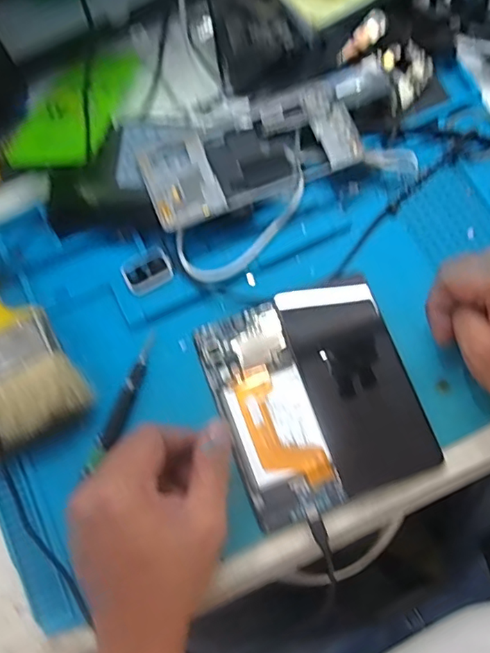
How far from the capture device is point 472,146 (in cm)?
44.9

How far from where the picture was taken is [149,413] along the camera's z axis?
407 millimetres

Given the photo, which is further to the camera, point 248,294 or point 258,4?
point 258,4

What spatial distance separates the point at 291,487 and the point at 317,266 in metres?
0.173

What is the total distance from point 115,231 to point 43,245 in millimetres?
57

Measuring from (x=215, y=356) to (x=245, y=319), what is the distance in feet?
0.118

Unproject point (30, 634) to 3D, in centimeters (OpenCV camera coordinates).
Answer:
(-14.5, 21.0, 36.1)

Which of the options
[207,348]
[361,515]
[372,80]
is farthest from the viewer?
[372,80]

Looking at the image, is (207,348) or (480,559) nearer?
(207,348)

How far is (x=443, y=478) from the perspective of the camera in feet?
1.162

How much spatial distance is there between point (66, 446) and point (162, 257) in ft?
0.522

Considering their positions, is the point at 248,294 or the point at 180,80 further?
the point at 180,80

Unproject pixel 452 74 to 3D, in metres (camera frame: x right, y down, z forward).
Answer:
(0.181, -0.214, 0.481)

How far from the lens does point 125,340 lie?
0.423 meters

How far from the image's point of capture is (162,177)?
0.440 metres

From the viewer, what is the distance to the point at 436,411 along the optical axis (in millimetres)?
368

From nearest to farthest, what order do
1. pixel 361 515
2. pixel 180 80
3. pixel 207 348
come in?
pixel 361 515, pixel 207 348, pixel 180 80

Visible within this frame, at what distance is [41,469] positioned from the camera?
0.399 meters

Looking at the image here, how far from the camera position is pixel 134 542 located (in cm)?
29.7

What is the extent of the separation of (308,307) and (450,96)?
335 millimetres

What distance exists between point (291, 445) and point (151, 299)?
0.516 ft

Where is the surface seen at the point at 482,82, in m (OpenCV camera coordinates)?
(0.207, -0.209, 0.480)

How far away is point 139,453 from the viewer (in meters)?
0.323
